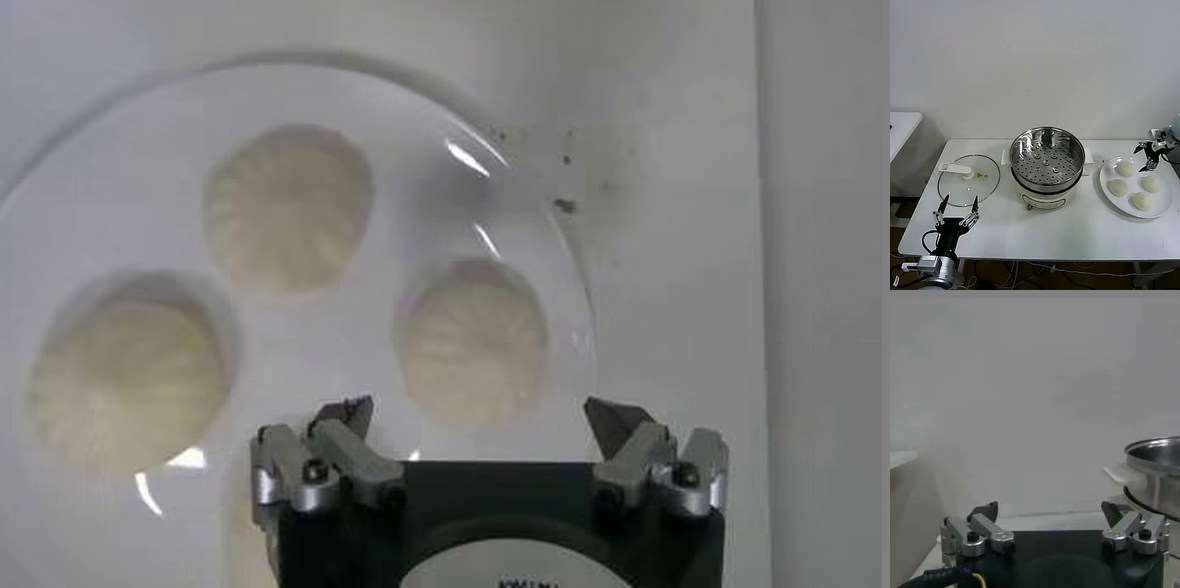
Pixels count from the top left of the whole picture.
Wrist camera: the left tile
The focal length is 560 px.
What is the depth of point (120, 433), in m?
0.270
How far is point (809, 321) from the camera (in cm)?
37.0
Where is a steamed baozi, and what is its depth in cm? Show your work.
Position in the image: (471, 343)
Opposite edges: (418, 405), (533, 292)
Size in pixels = sqrt((533 - 418)^2 + (405 - 292)^2) = 161 px
True size: about 9.3 cm
Depth = focal length * true size / size in pixels = 560 * 9.3 / 161 = 32.3 cm
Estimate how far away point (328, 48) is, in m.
0.317
